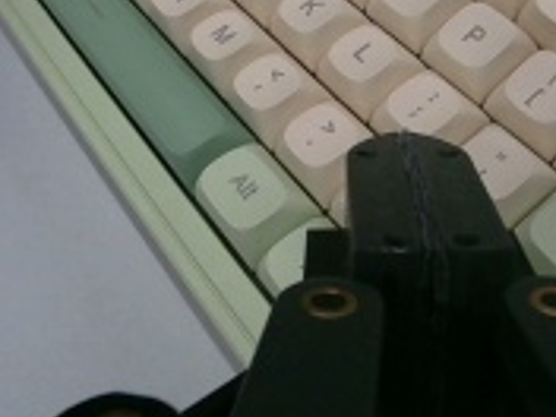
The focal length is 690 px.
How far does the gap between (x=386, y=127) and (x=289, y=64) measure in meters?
0.028

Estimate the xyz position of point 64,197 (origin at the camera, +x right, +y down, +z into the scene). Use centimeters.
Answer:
(-5.5, -0.3, 18.5)

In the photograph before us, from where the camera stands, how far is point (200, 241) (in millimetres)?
141

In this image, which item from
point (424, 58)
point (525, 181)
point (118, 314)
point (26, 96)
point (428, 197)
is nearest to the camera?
point (428, 197)

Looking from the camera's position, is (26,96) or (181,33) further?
(26,96)

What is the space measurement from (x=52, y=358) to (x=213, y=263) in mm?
52

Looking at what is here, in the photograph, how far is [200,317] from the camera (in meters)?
0.159

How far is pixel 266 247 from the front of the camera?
0.132 m

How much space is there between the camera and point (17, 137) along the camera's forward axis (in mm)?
199

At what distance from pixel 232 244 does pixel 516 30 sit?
0.235 feet

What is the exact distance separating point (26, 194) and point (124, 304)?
0.152 ft

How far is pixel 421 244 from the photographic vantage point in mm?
69

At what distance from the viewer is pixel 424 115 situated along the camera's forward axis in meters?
0.132

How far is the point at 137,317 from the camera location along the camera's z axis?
0.164 metres

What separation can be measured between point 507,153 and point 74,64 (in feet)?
0.355

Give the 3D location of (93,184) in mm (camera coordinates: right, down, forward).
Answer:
(-48, -7, 184)

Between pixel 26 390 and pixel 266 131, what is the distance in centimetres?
8.0

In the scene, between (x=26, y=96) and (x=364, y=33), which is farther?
(x=26, y=96)

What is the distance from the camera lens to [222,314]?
0.135 metres

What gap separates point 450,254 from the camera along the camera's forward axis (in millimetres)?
68

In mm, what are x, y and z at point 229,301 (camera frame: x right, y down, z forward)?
(-9, 18, 135)

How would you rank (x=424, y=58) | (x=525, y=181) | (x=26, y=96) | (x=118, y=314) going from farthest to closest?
(x=26, y=96) → (x=118, y=314) → (x=424, y=58) → (x=525, y=181)
